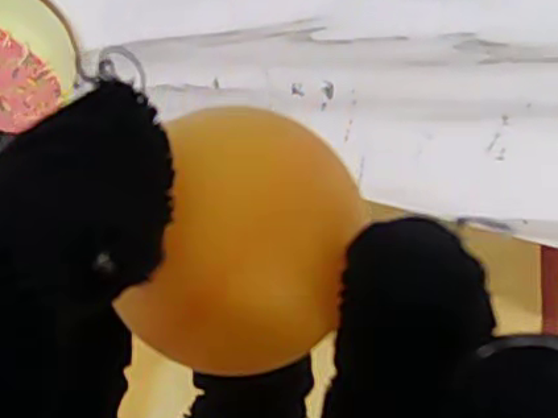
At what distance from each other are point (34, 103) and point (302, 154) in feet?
0.661

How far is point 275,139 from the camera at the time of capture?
12.1 cm

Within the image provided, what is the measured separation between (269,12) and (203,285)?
0.160 meters

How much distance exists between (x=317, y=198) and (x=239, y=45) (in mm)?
167

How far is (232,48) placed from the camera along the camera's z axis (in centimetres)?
27.9

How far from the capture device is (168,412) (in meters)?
0.410

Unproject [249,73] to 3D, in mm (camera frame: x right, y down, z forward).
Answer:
(-13, -53, 293)

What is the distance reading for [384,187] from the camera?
0.367 meters

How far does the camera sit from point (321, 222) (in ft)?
0.389

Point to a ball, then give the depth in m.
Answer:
[243,241], 0.113 m

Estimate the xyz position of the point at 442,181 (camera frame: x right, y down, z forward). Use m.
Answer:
(0.070, -0.011, 0.345)

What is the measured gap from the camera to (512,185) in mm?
331

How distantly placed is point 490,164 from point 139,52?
0.150m

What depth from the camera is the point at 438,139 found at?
12.16 inches

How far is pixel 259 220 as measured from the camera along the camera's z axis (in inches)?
4.50
